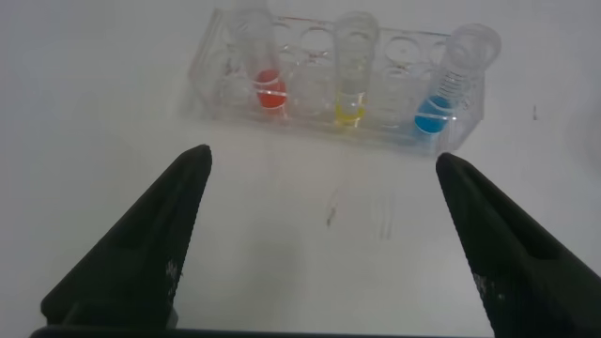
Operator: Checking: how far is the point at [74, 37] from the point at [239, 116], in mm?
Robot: Approx. 254 mm
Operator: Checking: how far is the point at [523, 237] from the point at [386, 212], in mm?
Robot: Approx. 203 mm
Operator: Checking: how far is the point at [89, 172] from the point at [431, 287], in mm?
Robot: Approx. 347 mm
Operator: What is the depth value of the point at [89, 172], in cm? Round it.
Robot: Approx. 31 cm
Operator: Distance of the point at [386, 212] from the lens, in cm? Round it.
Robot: Approx. 28 cm
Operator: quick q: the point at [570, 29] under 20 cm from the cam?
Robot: No
